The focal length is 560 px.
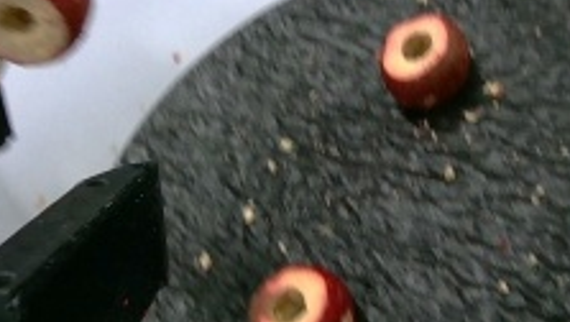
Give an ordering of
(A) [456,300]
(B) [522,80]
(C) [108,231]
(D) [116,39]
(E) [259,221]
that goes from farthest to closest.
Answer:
(D) [116,39], (E) [259,221], (B) [522,80], (A) [456,300], (C) [108,231]

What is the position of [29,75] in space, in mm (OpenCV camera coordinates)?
(-147, -50, 346)

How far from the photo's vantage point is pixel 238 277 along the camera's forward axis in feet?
0.605

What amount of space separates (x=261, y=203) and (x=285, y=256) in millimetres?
24

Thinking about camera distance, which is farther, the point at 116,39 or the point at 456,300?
the point at 116,39

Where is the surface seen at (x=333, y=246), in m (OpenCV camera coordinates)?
(0.016, 0.027, 0.176)

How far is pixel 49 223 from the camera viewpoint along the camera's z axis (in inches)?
3.04

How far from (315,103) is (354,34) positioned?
33mm

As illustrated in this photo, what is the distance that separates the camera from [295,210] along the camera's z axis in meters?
0.191

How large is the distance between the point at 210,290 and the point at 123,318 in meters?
0.104

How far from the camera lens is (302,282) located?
154 millimetres

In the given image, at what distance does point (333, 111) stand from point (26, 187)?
0.530 feet

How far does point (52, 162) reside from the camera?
28.5 centimetres

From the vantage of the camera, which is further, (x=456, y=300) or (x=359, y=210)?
(x=359, y=210)

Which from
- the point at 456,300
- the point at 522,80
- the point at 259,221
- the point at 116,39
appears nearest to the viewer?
the point at 456,300

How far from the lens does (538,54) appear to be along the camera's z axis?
174 millimetres

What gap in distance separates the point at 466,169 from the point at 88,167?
0.585ft

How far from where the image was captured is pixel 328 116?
0.206 metres

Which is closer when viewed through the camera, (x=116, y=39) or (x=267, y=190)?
(x=267, y=190)

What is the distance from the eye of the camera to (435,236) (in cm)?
16.1

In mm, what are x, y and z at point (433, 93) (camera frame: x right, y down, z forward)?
(49, -22, 177)

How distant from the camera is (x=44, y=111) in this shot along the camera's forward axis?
0.315m
